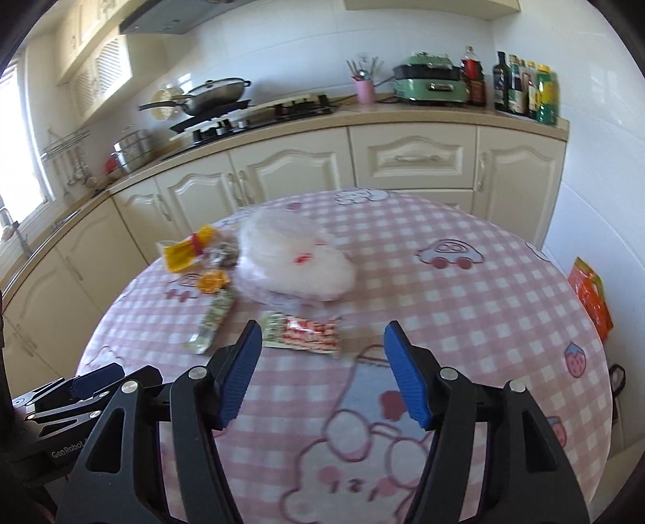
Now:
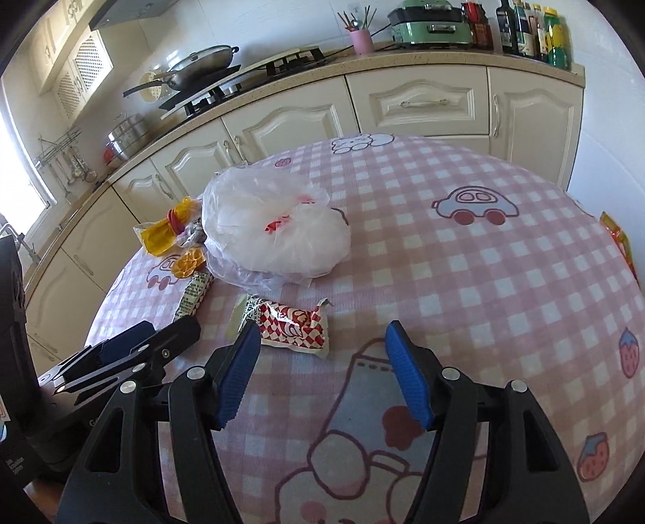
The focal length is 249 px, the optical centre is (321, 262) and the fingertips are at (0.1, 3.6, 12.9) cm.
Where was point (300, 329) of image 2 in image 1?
[318, 335]
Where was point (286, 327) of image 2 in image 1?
[305, 334]
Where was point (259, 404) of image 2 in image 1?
[282, 393]
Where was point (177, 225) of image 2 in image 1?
[198, 248]
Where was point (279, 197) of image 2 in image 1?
[301, 238]
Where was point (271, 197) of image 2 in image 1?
[294, 236]
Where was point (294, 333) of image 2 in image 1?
[312, 339]
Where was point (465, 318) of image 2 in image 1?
[437, 333]
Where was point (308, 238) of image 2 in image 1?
[325, 270]
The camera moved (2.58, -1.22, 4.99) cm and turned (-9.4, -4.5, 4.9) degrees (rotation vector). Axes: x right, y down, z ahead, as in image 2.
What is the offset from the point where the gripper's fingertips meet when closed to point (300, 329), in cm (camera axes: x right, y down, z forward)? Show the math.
Match in image 1: (318, 335)
Lens distortion: small
With the camera's turn undone = (318, 335) rotated by (9.4, 4.5, -4.9) degrees = (342, 292)
Parallax in x = 342 − 300 = 42 px
Pixels from centre = 342 − 321 = 21 px
Depth = (focal length × move right − pixels from centre × move ahead) / parallax = (249 × 2.58 − 21 × 4.99) / 42 = (642.42 − 104.79) / 42 = 537.63 / 42 = 12.8 cm
Right of the camera = (x − centre x) × depth / focal length = (300 − 321) × 12.8 / 249 = -1.1 cm
Down from the camera = (y − centre y) × depth / focal length = (329 − 262) × 12.8 / 249 = 3.4 cm
Offset = (right, down, depth) − fingertips = (-1.1, 3.4, 12.8) − (0.1, 3.6, 12.9) = (-1.2, -0.2, -0.1) cm
Is that point where the fingertips would close? yes
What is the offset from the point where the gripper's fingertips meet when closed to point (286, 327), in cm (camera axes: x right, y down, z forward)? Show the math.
Match in image 1: (305, 334)
Lens distortion: small
With the camera's turn undone = (305, 334) rotated by (9.4, 4.5, -4.9) degrees = (329, 292)
Parallax in x = 329 − 286 = 43 px
Pixels from centre = 329 − 321 = 8 px
Depth = (focal length × move right − pixels from centre × move ahead) / parallax = (249 × 2.58 − 8 × 4.99) / 43 = (642.42 − 39.92) / 43 = 602.5 / 43 = 14.0 cm
Right of the camera = (x − centre x) × depth / focal length = (286 − 321) × 14.0 / 249 = -2.0 cm
Down from the camera = (y − centre y) × depth / focal length = (327 − 262) × 14.0 / 249 = 3.7 cm
Offset = (right, down, depth) − fingertips = (-2.0, 3.7, 14.0) − (0.1, 3.6, 12.9) = (-2.1, 0.1, 1.1) cm
Is that point where the fingertips would close? maybe
